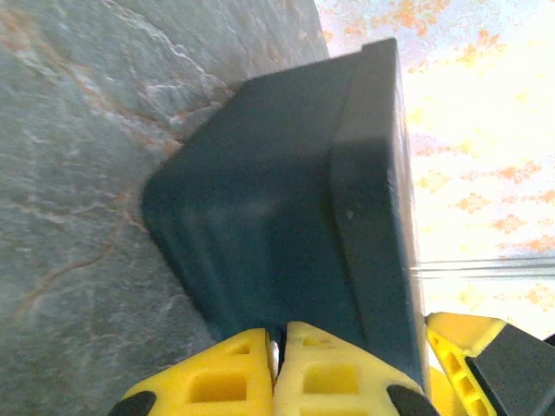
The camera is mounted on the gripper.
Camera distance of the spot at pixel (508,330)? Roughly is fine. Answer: 7 in.
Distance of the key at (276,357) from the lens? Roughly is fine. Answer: 3 in.
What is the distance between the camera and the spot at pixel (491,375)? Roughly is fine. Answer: 7 in.
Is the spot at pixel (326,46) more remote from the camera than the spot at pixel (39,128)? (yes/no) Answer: Yes.
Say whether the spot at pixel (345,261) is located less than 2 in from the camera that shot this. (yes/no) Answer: No.
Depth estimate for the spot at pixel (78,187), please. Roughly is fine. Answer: 4 in.
